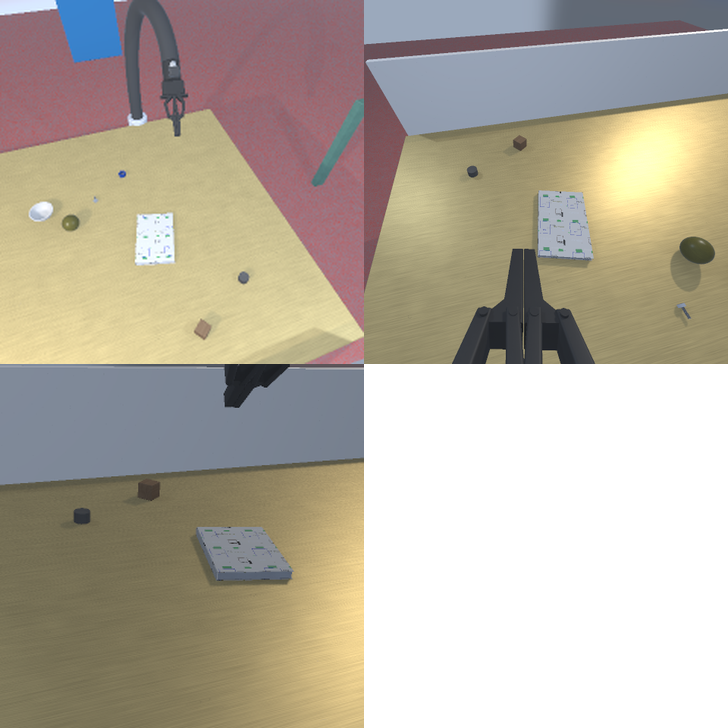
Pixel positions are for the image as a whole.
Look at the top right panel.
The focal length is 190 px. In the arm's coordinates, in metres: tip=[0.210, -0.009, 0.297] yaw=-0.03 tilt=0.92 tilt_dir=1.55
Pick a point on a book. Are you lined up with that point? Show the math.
Book: pixel (563, 226)
Where the gripper would land, going straight down: (523, 302)
Offset right in the picture ≈ 0.095 m
Offset up in the picture ≈ 0.160 m
Picture right, in the arm's axes = (cos(yaw), sin(yaw)) = (cos(-0.03), sin(-0.03)) = (1.000, -0.030)
Picture up, in the arm's axes = (-sin(yaw), cos(yaw)) = (0.030, 1.000)
Move = offset right · picture right + offset up · picture up = 0.095 · (1.000, -0.030) + 0.160 · (0.030, 1.000) = (0.100, 0.157) m
New position = tip + move = (0.210, -0.009) + (0.100, 0.157) = (0.310, 0.148) m
Distance to move = √(0.100² + 0.157²) = 0.186 m
Lined up (within 0.02 m)? 0.186 ≥ 0.02, so no
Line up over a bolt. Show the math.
Bolt: pixel (684, 310)
Where the gripper would land, going straight down: (523, 302)
Offset right in the picture ≈ 0.306 m
Offset up in the picture ≈ -0.008 m
Picture right, in the arm's axes = (cos(yaw), sin(yaw)) = (cos(-0.03), sin(-0.03)) = (1.000, -0.030)
Picture up, in the arm's axes = (-sin(yaw), cos(yaw)) = (0.030, 1.000)
Move = offset right · picture right + offset up · picture up = 0.306 · (1.000, -0.030) + (-0.008) · (0.030, 1.000) = (0.306, -0.017) m
New position = tip + move = (0.210, -0.009) + (0.306, -0.017) = (0.516, -0.026) m
Distance to move = √(0.306² + (-0.017)²) = 0.306 m
Lined up already (within 0.02 m)? 0.306 ≥ 0.02, so no
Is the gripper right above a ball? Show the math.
Ball: pixel (697, 250)
Where the gripper would land, going straight down: (523, 302)
Offset right in the picture ≈ 0.357 m
Offset up in the picture ≈ 0.093 m
Picture right, in the arm's axes = (cos(yaw), sin(yaw)) = (cos(-0.03), sin(-0.03)) = (1.000, -0.030)
Picture up, in the arm's axes = (-sin(yaw), cos(yaw)) = (0.030, 1.000)
Move = offset right · picture right + offset up · picture up = 0.357 · (1.000, -0.030) + 0.093 · (0.030, 1.000) = (0.360, 0.082) m
New position = tip + move = (0.210, -0.009) + (0.360, 0.082) = (0.570, 0.073) m
Distance to move = √(0.360² + 0.082²) = 0.369 m
Lined up (within 0.02 m)? 0.369 ≥ 0.02, so no
